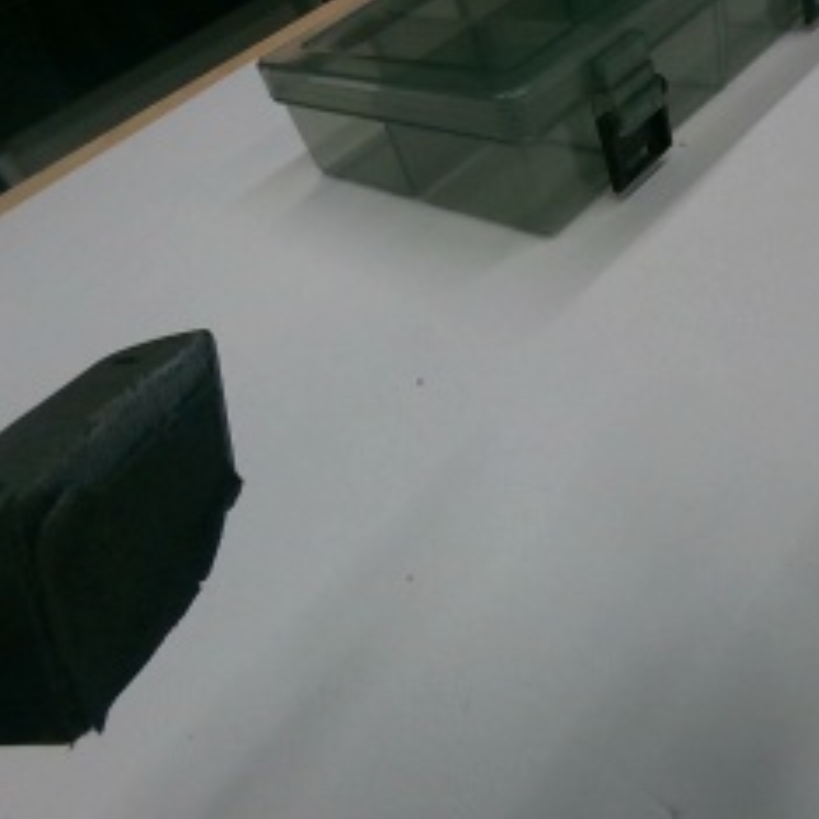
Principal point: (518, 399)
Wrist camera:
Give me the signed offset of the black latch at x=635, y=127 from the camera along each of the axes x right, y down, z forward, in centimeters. (3.4, -7.9, 22.1)
